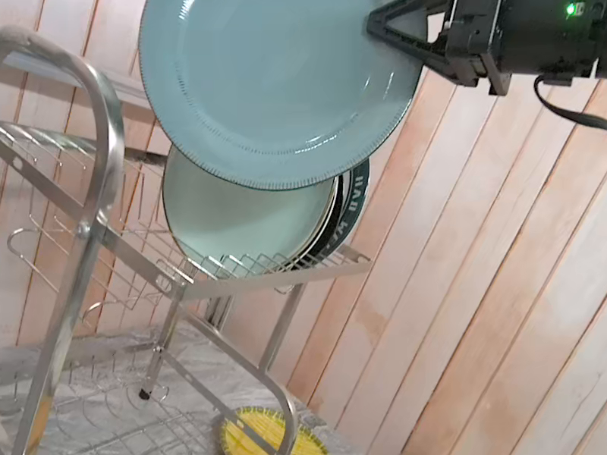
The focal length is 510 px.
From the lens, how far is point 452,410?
0.842 meters

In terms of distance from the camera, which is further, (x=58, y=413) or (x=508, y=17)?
(x=58, y=413)

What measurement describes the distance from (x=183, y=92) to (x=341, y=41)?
0.130m

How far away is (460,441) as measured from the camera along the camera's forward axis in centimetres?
83.3

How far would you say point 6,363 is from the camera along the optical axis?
652 mm

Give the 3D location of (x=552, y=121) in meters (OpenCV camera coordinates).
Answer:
(0.368, -0.144, 0.796)

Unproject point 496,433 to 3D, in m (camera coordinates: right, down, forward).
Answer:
(0.301, 0.305, 0.808)

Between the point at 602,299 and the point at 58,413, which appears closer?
the point at 58,413

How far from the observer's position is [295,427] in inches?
23.13

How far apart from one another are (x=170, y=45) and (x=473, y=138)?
1.901 feet

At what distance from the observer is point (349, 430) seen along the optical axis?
36.45 inches

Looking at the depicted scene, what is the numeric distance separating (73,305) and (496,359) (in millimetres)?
687

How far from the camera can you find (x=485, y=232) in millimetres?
834

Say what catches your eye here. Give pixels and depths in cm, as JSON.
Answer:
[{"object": "grey-blue plate", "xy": [267, 39], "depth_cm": 41.4}]

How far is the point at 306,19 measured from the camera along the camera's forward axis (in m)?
0.415

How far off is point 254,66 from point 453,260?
0.554 metres

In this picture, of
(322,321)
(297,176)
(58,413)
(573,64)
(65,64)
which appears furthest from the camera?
(322,321)

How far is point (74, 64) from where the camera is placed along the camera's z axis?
306 mm
